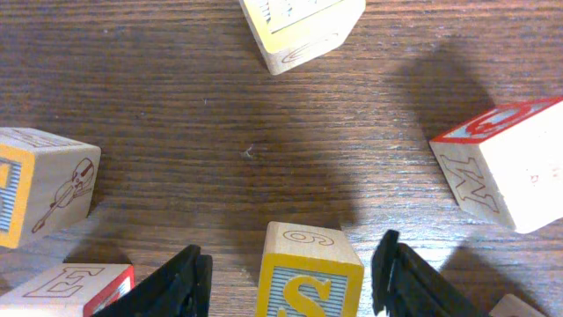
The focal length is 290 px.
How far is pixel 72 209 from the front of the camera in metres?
0.10

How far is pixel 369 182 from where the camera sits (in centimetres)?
11.3

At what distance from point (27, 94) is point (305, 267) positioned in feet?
0.41

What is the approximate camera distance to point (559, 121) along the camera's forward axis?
79 mm

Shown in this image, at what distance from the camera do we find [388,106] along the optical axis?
0.363 feet

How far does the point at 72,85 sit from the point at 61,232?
2.35 inches

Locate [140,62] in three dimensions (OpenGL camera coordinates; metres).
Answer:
(-0.054, 0.037, -0.110)

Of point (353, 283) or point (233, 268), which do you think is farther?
point (233, 268)

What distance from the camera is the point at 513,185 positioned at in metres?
0.08

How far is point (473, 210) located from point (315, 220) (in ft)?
0.19

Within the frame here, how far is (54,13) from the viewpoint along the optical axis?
0.11m

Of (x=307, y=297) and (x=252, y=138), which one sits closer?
(x=307, y=297)

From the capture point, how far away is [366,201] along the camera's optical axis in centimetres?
11.3

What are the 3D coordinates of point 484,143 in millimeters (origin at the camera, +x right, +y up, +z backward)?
(59, 4, -81)

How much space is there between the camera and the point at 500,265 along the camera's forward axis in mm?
115

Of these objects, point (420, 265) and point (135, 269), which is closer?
point (420, 265)

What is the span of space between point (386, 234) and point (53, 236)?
134 millimetres

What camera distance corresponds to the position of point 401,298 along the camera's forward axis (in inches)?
3.16

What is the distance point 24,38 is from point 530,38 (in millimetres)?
195

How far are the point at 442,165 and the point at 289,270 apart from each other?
0.07 metres

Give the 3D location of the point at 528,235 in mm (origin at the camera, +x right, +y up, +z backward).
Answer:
(100, -31, -114)
